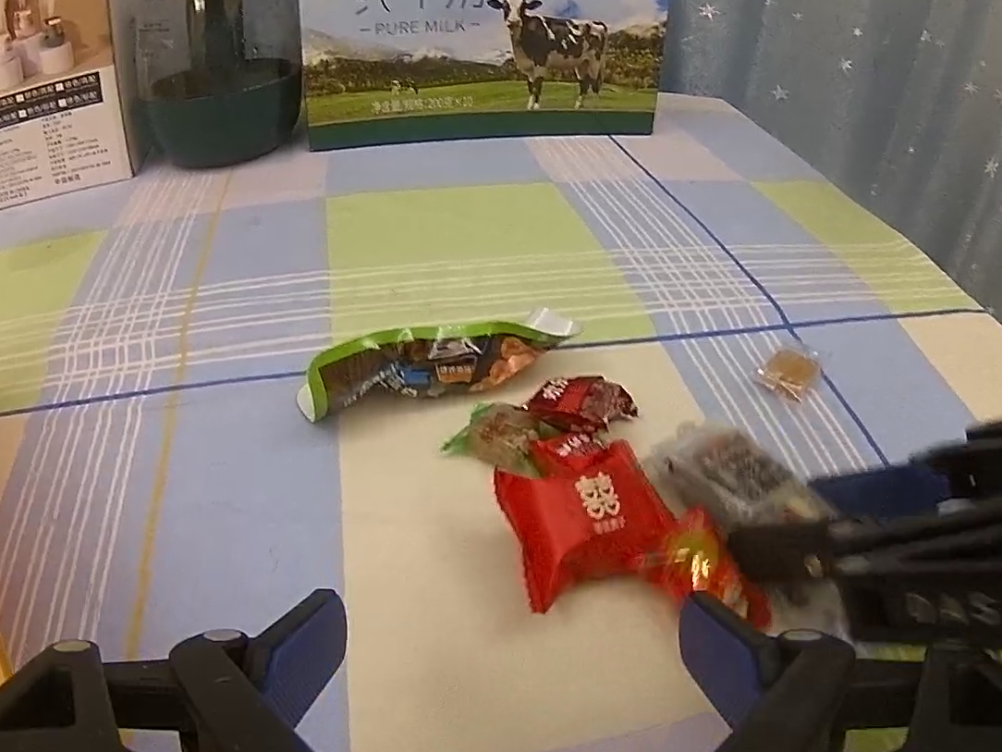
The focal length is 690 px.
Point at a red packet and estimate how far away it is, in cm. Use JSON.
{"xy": [596, 522], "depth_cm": 20.3}
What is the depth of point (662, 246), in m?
0.378
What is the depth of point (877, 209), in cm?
93.7
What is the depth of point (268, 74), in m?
0.426
